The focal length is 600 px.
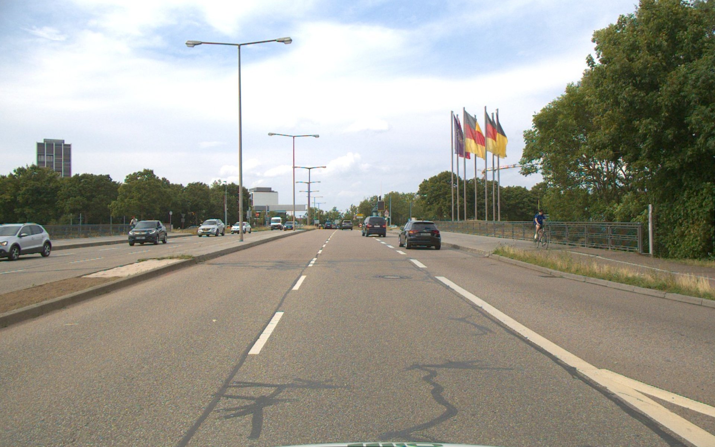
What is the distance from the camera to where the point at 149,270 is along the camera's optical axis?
14.8 meters

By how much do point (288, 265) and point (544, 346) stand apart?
1207cm

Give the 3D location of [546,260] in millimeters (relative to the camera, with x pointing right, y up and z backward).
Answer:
(5808, -1230, -19046)

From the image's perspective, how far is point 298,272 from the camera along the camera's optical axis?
16524mm

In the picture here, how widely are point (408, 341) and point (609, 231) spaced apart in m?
18.8

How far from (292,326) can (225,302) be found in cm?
253

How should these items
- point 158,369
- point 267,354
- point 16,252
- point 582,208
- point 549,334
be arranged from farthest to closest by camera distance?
point 582,208
point 16,252
point 549,334
point 267,354
point 158,369

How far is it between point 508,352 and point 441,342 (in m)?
0.90

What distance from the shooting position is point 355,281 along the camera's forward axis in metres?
14.2

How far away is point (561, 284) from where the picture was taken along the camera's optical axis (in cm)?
1465

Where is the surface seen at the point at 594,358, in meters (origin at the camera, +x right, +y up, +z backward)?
(2.60, -1.49, -6.76)

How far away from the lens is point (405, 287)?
13311 mm

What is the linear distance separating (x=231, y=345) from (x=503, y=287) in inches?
309

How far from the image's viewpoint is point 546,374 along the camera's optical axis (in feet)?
19.7

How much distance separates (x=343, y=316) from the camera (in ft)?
30.9

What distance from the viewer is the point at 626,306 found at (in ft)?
36.3

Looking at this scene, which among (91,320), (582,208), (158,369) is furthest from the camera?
(582,208)

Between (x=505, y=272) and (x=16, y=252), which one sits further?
(x=16, y=252)

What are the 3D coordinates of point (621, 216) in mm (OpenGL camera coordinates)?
(10362, 122, -24108)

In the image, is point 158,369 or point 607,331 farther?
point 607,331

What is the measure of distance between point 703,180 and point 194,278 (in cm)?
1521

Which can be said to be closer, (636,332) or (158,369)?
(158,369)

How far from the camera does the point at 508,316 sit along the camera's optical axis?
378 inches
